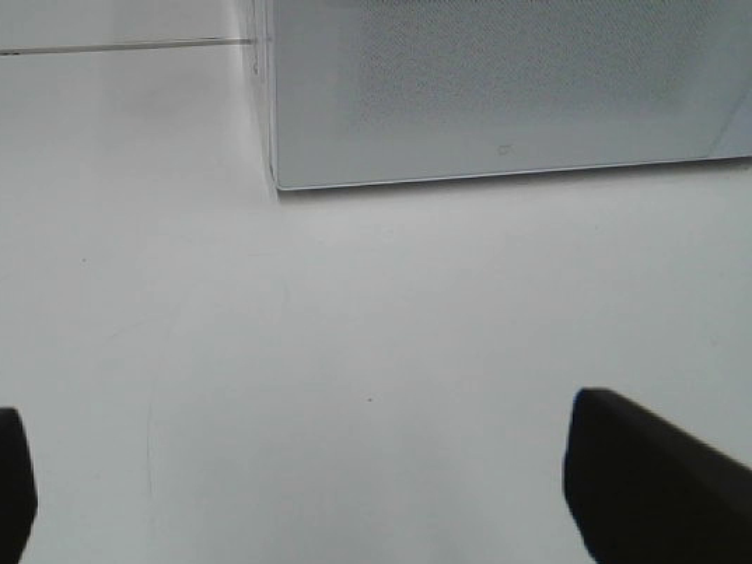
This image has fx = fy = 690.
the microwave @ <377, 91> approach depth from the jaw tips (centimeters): 42
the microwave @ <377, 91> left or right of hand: right
